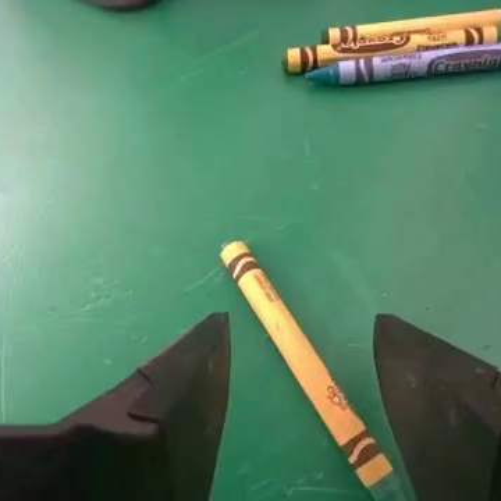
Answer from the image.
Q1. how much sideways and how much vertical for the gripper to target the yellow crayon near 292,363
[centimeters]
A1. left 0.2 centimeters; down 1.6 centimeters

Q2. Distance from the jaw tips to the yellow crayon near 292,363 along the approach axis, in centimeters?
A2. approximately 1.1 centimeters

